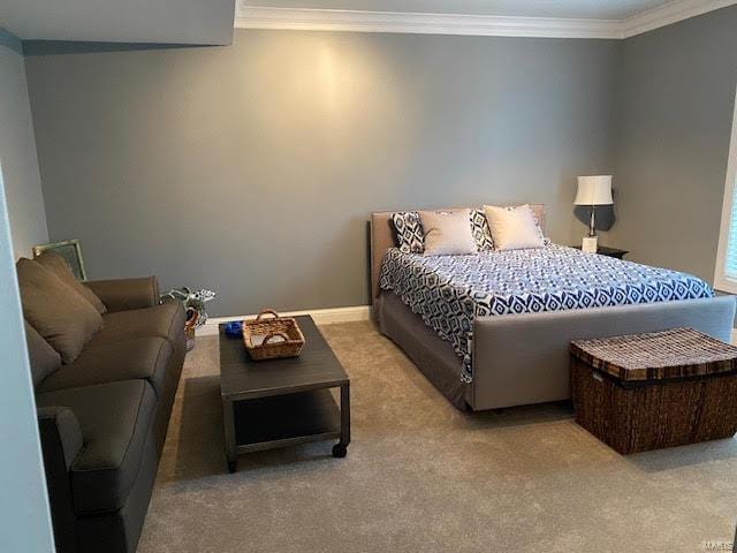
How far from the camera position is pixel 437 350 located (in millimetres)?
3258

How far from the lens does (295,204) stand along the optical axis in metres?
4.42

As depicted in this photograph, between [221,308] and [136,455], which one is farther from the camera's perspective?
[221,308]

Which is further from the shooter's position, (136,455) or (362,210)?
(362,210)

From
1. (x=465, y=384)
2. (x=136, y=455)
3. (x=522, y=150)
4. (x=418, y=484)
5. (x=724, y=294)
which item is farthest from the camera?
(x=522, y=150)

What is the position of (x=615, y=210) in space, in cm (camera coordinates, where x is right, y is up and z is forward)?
(231, 62, 507)

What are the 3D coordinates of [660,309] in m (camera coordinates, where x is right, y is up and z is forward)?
(1.59, -0.18, 2.95)

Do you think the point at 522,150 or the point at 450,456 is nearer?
the point at 450,456

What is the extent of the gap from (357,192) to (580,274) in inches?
77.9

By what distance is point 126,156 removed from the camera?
4.05 metres

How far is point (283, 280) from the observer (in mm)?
4508

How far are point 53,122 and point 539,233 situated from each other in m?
3.79

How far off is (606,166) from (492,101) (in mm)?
1297

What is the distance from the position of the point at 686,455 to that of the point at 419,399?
135 cm

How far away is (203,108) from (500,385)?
9.77 ft

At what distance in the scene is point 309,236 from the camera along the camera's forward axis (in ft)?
14.8

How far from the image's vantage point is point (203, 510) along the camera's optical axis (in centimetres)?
216

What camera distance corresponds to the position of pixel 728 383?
256cm

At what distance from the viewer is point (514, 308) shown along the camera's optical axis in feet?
9.29

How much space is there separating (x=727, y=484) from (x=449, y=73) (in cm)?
353

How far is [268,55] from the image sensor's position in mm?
4164

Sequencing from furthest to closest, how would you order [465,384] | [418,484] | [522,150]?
[522,150] > [465,384] > [418,484]

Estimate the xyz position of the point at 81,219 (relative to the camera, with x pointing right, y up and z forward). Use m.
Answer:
(-2.15, 0.43, 4.05)
